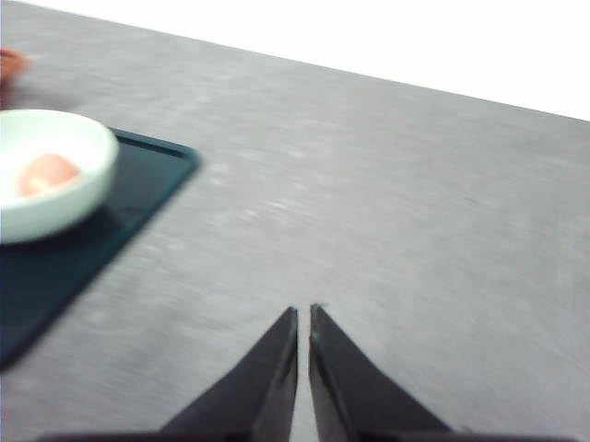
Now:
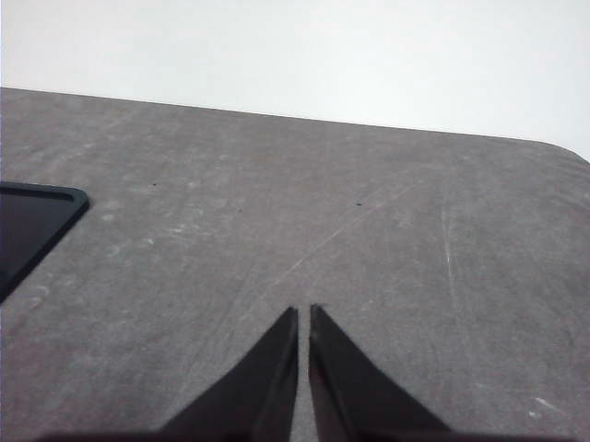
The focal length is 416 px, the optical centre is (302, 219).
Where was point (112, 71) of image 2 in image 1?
[230, 18]
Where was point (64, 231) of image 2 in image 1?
[177, 191]
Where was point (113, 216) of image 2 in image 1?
[220, 181]
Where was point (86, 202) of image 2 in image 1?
[195, 161]
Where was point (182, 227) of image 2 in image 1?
[283, 203]
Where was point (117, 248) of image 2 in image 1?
[221, 216]
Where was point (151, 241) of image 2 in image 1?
[254, 214]
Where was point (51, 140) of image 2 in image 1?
[169, 89]
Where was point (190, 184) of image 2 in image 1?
[295, 154]
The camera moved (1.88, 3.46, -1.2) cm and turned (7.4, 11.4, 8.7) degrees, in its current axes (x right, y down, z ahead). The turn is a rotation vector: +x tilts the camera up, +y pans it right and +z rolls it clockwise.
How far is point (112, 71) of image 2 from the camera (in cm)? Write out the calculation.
In image 1: (230, 18)
Lens distortion: small
Corrected for the turn = (230, 18) rotated by (-7.4, -11.4, -8.7) degrees = (120, 90)
Disparity in y = 90 - 71 = 19 px
Pixels from centre = 90 - 219 = -129 px
Depth = (focal length · move down - pixels from centre · move ahead) / disparity = (416 · 3.46 - (-129) · (-1.2)) / 19 = (1439.36 - 154.8) / 19 = 1284.56 / 19 = 67.6 cm
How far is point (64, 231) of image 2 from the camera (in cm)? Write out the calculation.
In image 1: (177, 191)
Lens distortion: small
Corrected for the turn = (177, 191) rotated by (-7.4, -11.4, -8.7) degrees = (80, 272)
Disparity in y = 272 - 231 = 41 px
Pixels from centre = 272 - 219 = 53 px
Depth = (focal length · move down - pixels from centre · move ahead) / disparity = (416 · 3.46 - 53 · (-1.2)) / 41 = (1439.36 - (-63.6)) / 41 = 1502.96 / 41 = 36.7 cm
